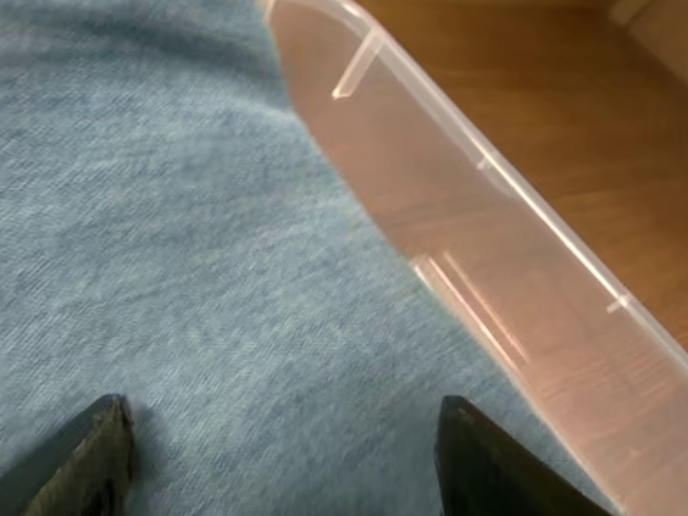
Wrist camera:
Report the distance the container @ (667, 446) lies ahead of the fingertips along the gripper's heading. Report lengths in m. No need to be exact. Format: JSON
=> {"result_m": 0.14}
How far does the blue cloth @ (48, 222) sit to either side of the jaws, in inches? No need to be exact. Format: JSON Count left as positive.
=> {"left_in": 2}
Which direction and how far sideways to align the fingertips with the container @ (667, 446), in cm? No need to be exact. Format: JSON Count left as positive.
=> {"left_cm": -20}
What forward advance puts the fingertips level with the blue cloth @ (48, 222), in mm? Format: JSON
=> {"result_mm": 25}
